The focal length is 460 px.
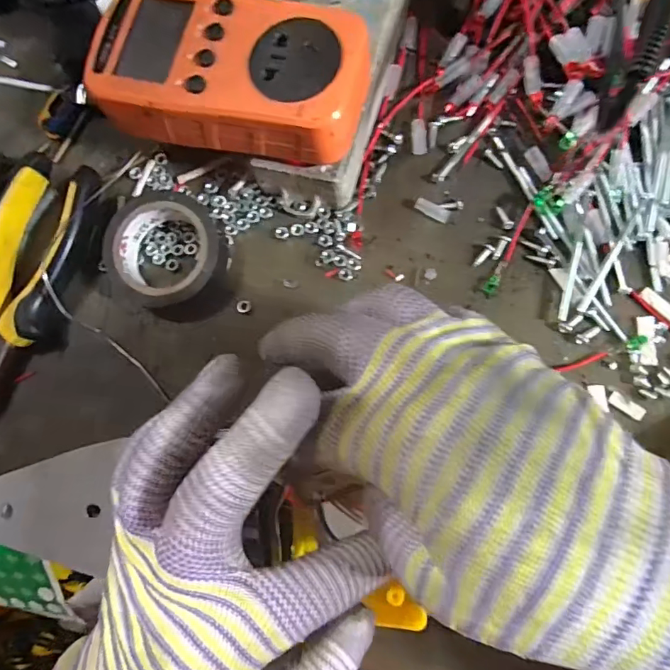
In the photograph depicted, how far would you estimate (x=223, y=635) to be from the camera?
142mm

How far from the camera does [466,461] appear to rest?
11.5 centimetres

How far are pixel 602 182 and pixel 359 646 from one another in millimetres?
253

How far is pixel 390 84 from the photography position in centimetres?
26.9

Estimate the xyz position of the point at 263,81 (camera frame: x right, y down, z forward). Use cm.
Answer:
(-3.2, -11.2, 20.6)

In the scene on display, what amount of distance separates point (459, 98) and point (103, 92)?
0.186 m

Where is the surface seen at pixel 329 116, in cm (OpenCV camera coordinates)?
(-0.2, -9.4, 20.0)

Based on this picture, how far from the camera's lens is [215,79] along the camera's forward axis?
208 millimetres

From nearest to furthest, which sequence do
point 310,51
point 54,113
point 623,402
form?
point 310,51
point 623,402
point 54,113

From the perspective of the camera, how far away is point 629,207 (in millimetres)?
246

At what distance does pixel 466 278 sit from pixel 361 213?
68 mm

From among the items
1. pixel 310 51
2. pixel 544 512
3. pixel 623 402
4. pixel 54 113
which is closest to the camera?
pixel 544 512

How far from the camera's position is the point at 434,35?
0.278 metres

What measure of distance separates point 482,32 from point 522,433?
0.797 feet

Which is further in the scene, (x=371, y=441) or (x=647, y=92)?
(x=647, y=92)

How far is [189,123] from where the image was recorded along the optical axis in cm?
21.9

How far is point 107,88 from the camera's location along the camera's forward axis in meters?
0.213

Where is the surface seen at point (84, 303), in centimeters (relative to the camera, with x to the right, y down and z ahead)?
(-14.3, -1.8, 26.0)

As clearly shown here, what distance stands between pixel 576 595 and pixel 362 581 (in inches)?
2.94

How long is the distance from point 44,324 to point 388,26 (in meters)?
0.246

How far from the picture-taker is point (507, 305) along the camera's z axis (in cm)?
24.7

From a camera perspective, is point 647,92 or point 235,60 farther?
point 647,92

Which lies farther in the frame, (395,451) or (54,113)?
(54,113)
